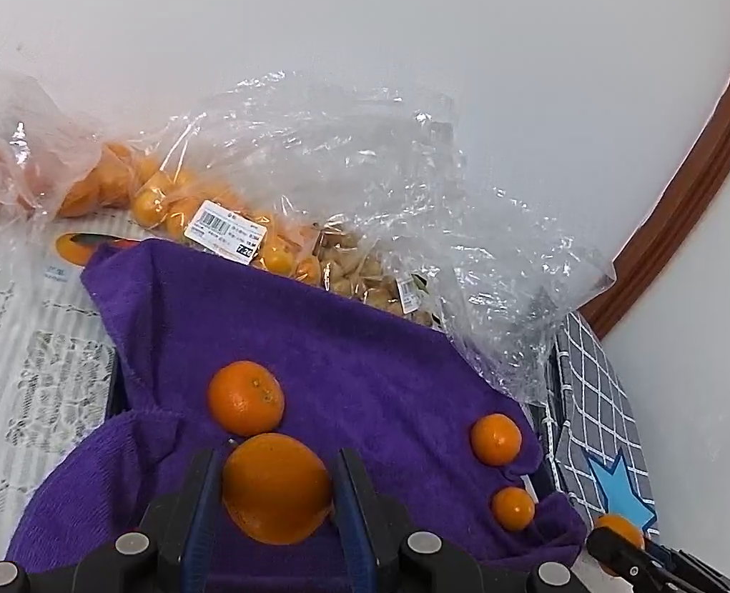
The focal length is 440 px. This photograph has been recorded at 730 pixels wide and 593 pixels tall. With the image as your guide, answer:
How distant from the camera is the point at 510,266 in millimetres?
414

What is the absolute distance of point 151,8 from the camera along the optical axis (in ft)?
0.966

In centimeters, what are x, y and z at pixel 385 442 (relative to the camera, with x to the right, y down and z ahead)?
(1.6, 9.8, 28.6)

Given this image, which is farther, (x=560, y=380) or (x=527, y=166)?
(x=527, y=166)

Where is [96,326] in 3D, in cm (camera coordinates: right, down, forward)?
(-15.6, 1.5, 22.2)

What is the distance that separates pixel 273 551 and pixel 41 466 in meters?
0.118

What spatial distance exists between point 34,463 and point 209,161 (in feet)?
0.878

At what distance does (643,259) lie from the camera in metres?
0.652

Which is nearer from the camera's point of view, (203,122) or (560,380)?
(203,122)

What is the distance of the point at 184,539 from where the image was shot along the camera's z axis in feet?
0.226

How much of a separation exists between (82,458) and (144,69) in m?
0.347

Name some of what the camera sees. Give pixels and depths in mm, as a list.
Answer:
- purple towel (341, 353): 331 mm

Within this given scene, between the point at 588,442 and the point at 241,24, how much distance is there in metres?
0.555

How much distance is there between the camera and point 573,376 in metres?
0.479

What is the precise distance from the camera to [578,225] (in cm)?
62.0

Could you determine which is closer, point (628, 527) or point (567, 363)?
point (628, 527)

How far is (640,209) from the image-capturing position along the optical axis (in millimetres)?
637

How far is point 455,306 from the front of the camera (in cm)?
40.2
